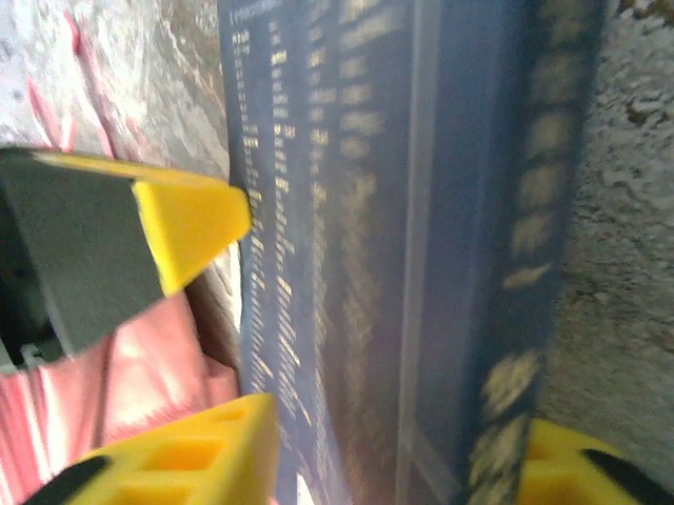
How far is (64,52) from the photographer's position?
1.092 feet

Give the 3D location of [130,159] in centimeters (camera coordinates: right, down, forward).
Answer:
(-13.4, -6.0, 26.2)

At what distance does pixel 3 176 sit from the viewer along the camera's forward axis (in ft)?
0.34

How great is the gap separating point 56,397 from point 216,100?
14.1 centimetres

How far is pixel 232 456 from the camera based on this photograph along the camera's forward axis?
6.4 cm

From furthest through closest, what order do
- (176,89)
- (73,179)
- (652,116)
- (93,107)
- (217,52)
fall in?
(93,107), (176,89), (217,52), (73,179), (652,116)

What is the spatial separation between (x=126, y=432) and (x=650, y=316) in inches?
7.49

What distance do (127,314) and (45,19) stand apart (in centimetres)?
37.9

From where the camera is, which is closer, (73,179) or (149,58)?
(73,179)

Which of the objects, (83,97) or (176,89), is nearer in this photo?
(176,89)

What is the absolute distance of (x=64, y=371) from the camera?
0.18 meters

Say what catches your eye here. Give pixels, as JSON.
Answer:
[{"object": "book", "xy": [421, 231]}]

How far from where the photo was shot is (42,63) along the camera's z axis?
41.6cm

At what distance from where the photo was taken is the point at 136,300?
12.1 cm

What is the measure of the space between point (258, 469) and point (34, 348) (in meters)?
0.09

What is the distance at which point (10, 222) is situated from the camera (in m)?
0.11

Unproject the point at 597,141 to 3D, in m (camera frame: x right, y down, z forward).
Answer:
(0.042, -0.018, 0.066)

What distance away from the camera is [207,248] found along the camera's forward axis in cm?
13.0
